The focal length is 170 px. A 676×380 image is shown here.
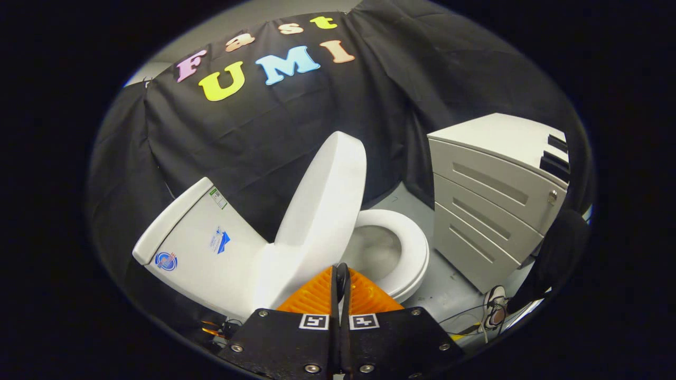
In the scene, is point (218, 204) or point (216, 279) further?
point (218, 204)

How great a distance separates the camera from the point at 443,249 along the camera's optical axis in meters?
0.551

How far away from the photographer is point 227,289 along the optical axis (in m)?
0.266

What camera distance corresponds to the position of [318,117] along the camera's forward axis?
0.923 metres

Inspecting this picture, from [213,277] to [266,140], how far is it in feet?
2.850

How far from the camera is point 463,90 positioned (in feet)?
1.690

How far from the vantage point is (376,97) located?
3.202 ft

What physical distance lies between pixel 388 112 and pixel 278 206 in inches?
41.01

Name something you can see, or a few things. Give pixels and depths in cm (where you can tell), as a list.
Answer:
- tank [198,248]
- grey drawer cabinet [491,206]: 25.9 cm
- seat ring [409,248]
- open bowl [375,250]

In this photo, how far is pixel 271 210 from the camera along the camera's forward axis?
1085 mm

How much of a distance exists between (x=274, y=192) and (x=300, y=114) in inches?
22.57

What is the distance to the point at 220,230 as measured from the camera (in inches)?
13.90

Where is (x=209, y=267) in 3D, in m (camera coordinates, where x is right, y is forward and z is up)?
(-0.286, 0.257, -0.173)

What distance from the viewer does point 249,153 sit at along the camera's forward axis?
88.3 centimetres

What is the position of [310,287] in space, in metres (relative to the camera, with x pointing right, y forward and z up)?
(-0.022, 0.102, -0.071)

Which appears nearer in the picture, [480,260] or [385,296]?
[385,296]

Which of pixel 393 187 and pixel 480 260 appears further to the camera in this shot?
pixel 393 187

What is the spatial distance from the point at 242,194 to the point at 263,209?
7.43 inches
